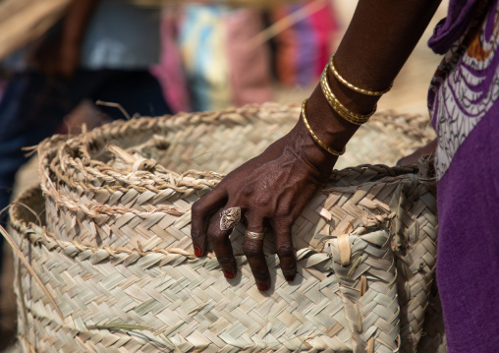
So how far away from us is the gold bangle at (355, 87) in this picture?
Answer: About 81.9 centimeters.
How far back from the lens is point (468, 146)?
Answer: About 75.3 centimeters.
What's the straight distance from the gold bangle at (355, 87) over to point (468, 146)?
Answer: About 12.6 centimeters.
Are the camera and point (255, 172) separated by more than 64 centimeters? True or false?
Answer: True.
